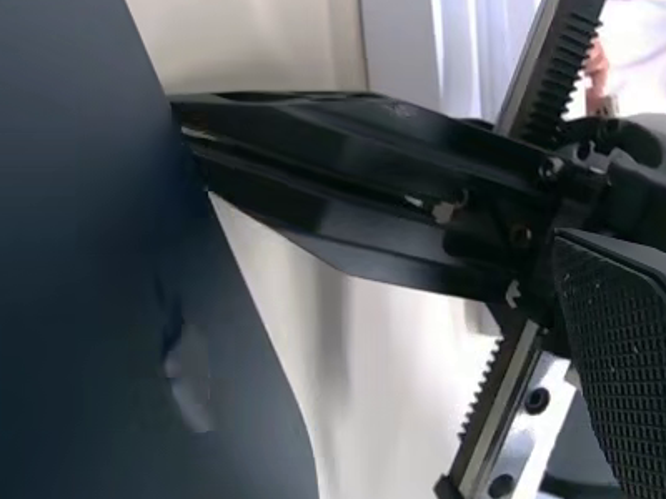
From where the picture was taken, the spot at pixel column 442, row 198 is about 124 mm away.
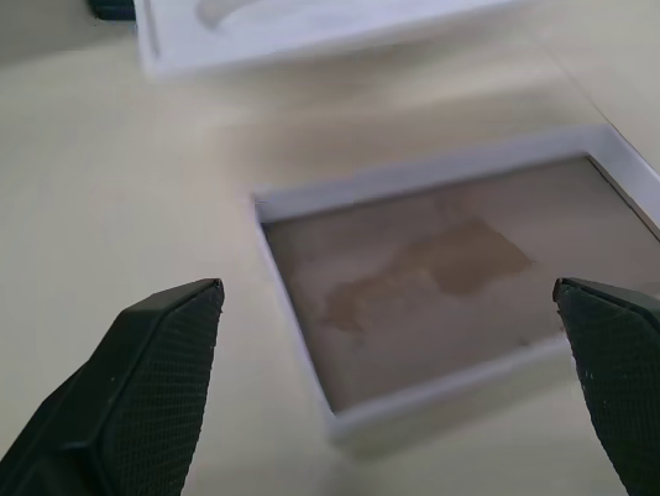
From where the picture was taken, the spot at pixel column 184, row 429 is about 79 mm away.
